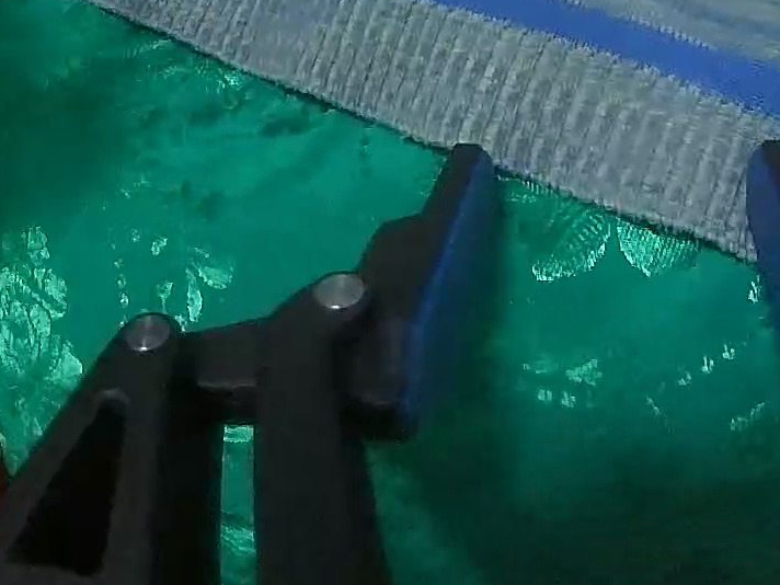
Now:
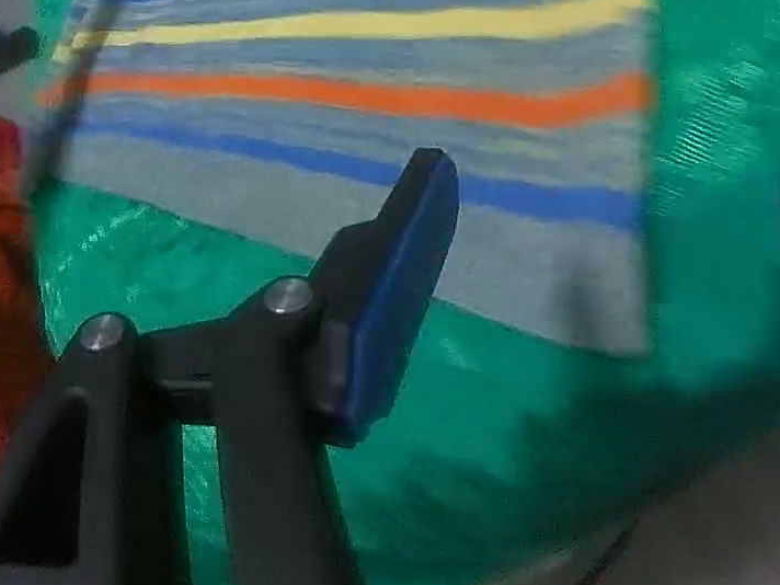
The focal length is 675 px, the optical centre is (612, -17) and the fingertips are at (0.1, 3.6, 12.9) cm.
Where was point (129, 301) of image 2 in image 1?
[136, 195]
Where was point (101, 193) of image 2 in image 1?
[85, 6]
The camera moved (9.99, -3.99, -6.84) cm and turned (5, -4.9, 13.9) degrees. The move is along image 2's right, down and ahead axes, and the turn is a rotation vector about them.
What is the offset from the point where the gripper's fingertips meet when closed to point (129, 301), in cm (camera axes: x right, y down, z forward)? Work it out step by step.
Same point in image 1: (136, 195)
Lens distortion: too large to triangulate
Depth by eye ~ 19.2 cm
Right of the camera ~ -19.0 cm
Down from the camera ~ 12.5 cm
Offset = (right, down, depth) - fingertips = (-19.0, 12.5, 19.2) - (0.1, 3.6, 12.9) = (-19.1, 8.9, 6.3) cm
Would closing now pinch that exact spot? no
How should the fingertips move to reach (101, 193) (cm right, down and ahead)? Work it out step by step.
Same point in image 1: (85, 6)
Lens distortion: too large to triangulate
Depth by eye ~ 23.5 cm
Right of the camera ~ -23.8 cm
Down from the camera ~ 9.8 cm
Offset = (right, down, depth) - fingertips = (-23.8, 9.8, 23.5) - (0.1, 3.6, 12.9) = (-23.9, 6.2, 10.6) cm
Would closing now pinch that exact spot? no
